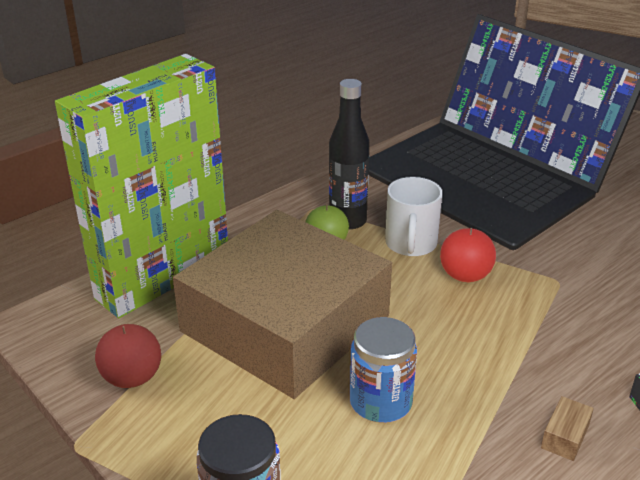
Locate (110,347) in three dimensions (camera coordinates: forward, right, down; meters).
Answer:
(0.998, -0.246, 0.126)

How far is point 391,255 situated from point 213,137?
321 mm

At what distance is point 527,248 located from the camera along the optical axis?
1272mm

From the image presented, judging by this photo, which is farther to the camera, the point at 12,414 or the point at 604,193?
the point at 12,414

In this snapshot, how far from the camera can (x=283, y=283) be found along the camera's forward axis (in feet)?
3.462

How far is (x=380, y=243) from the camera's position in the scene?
1.283 metres

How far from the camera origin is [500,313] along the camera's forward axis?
45.26 inches

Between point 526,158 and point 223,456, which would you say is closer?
point 223,456

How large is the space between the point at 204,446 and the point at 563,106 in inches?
35.61

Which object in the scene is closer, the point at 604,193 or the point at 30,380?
the point at 30,380

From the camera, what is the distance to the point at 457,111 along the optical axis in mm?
1551

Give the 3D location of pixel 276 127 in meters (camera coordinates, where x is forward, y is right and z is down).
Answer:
(3.187, -0.163, -0.422)

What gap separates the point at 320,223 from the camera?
1234mm

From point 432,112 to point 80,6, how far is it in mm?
1529

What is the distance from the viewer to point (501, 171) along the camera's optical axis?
1431 millimetres

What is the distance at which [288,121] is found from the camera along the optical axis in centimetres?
322.6

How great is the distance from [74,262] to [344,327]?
64.18 inches
